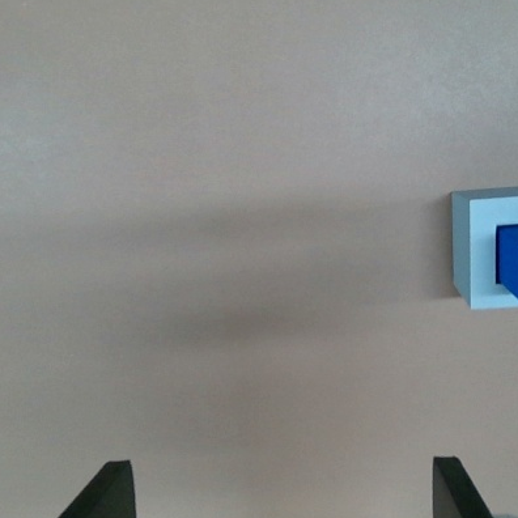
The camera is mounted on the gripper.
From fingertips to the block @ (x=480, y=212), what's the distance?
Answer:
29.5 centimeters.
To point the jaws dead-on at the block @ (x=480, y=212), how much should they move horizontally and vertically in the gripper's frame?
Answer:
Right: 13.4 centimeters; up: 7.6 centimeters.
